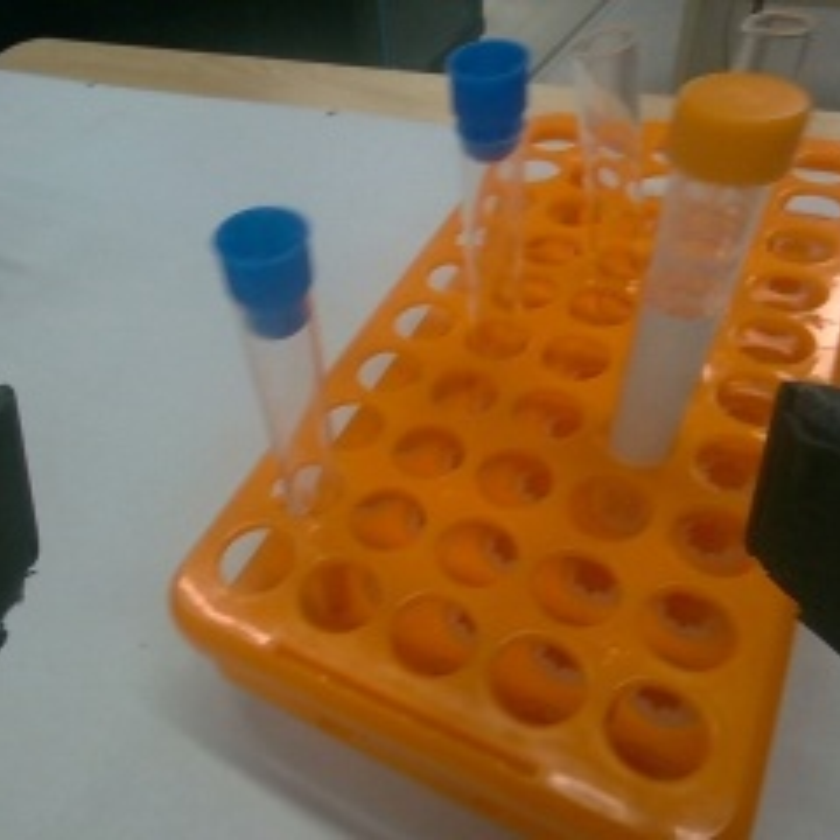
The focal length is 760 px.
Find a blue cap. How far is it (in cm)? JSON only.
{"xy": [488, 61], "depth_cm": 15.1}
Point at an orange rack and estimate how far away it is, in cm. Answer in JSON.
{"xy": [512, 621], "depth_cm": 15.6}
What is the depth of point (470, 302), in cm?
21.6
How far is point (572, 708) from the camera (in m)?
0.15
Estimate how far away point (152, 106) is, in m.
0.48
